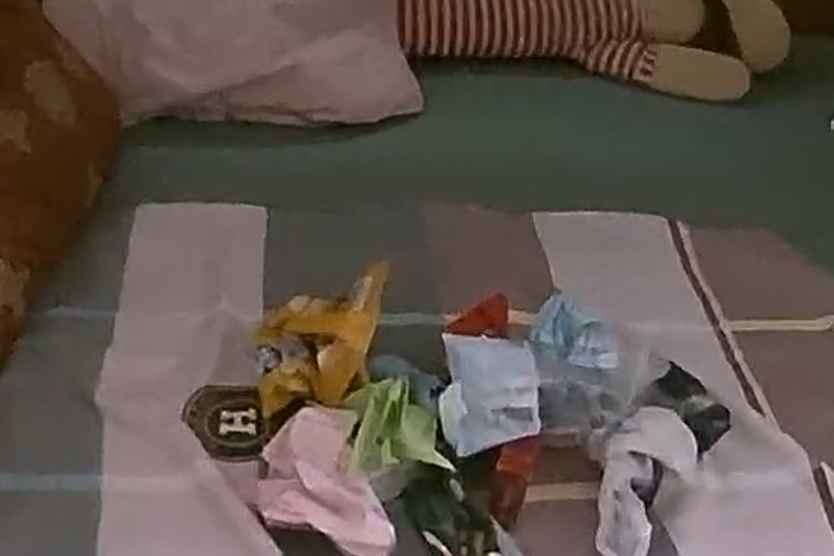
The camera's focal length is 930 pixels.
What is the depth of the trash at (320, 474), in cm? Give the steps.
True size ≈ 8.5 cm
Edge pixels: (264, 449), (380, 501)
Apparent size = √((380 - 264)² + (501 - 449)²) = 127 px
Depth = focal length × true size / apparent size = 930 × 8.5 / 127 = 62.2 cm
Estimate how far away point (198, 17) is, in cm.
107.0
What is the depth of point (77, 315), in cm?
76.5
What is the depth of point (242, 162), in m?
1.016
